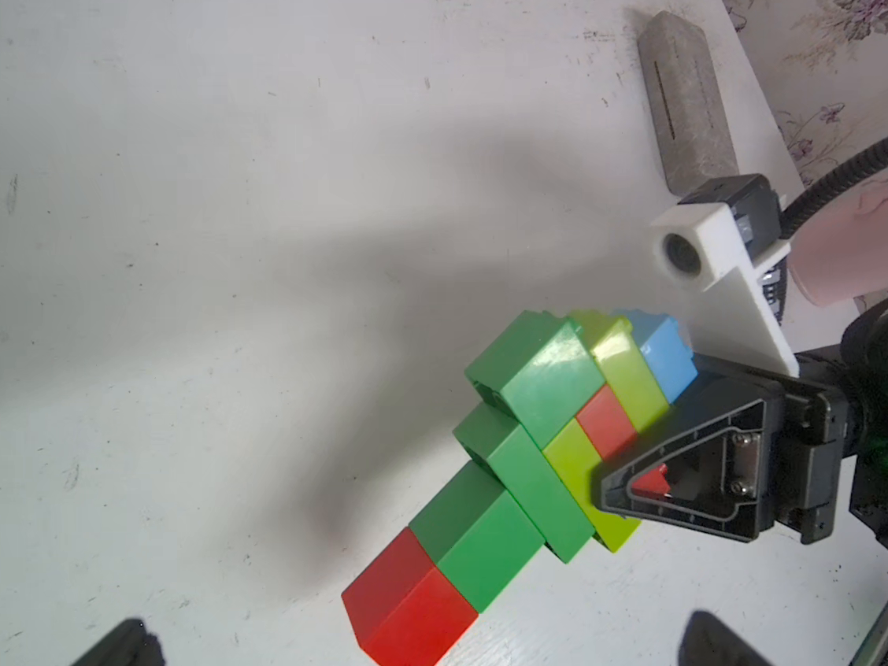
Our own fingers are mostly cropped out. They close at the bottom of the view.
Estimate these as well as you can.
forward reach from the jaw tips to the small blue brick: 0.146 m
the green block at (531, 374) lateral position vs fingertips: Right by 0.042 m
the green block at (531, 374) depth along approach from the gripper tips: 0.116 m
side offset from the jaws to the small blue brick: Right by 0.103 m
